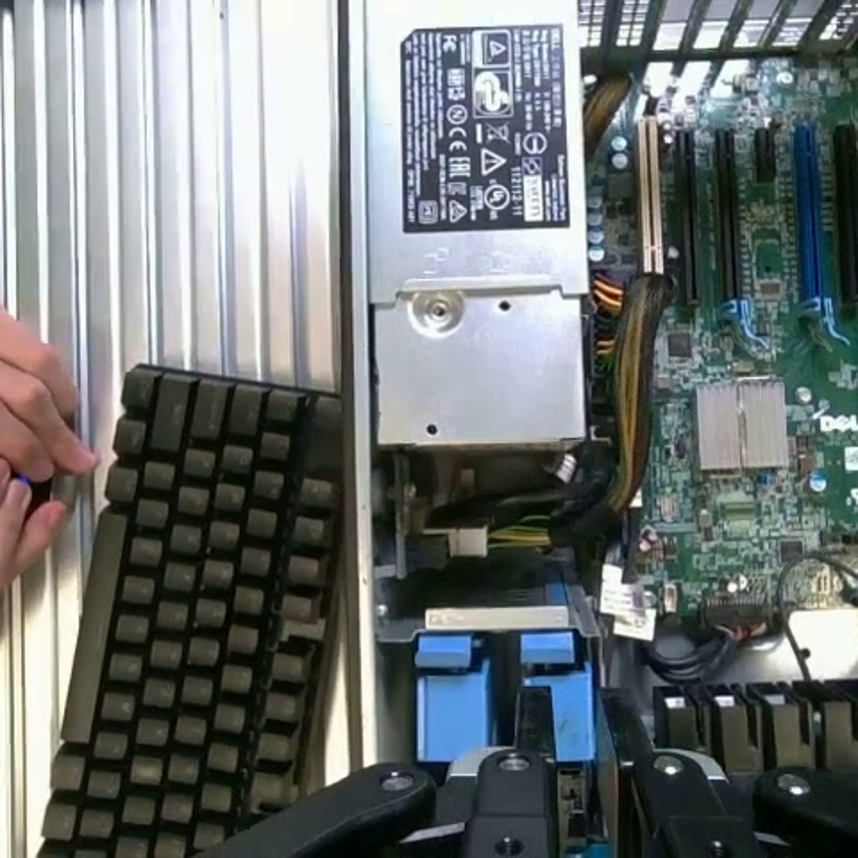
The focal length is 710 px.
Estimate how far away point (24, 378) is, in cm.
34.1
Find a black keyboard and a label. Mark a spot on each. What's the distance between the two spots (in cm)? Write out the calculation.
Black keyboard: pixel (190, 706), depth ≈ 35.2 cm
Label: pixel (483, 90), depth ≈ 21.7 cm
Gap across the image ≈ 28.9 cm
Depth gap = 35.2 − 21.7 = 13.5 cm
Straight-line distance = √(gap across the image² + depth gap²) = √(28.9² + 13.5²) = 31.9 cm
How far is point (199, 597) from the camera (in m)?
0.353
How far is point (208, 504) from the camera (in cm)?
35.5
